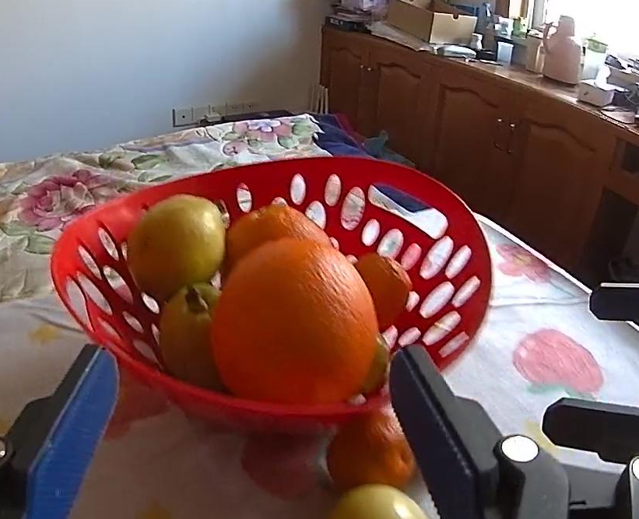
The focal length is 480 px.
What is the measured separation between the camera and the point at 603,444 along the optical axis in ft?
0.414

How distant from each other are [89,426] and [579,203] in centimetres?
146.6

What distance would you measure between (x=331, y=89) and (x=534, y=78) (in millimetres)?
1076

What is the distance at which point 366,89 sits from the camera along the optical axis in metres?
2.025

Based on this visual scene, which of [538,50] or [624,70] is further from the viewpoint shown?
[538,50]

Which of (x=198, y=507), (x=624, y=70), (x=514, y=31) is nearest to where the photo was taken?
(x=198, y=507)

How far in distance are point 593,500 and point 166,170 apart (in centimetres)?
120.1

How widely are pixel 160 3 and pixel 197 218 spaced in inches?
73.54

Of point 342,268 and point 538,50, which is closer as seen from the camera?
point 342,268

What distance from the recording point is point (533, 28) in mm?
1715

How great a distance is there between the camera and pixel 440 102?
5.499 ft

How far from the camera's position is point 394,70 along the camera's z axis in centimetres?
183.0

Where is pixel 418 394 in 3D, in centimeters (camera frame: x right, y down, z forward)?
(2.2, 3.0, 10.1)

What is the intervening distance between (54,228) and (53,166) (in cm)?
32.0

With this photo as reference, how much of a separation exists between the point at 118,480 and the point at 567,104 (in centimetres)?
142.2

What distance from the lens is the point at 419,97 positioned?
1763mm

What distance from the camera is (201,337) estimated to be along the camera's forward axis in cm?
23.9

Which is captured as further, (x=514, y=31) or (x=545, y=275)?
(x=514, y=31)

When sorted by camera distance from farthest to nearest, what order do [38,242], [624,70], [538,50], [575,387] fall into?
1. [538,50]
2. [624,70]
3. [38,242]
4. [575,387]

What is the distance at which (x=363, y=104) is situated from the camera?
2075 mm

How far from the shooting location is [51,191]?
1.013m

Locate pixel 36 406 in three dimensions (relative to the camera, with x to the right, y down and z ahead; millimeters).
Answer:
(-57, 32, 83)

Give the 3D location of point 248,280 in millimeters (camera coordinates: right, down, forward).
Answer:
(-30, 9, 205)
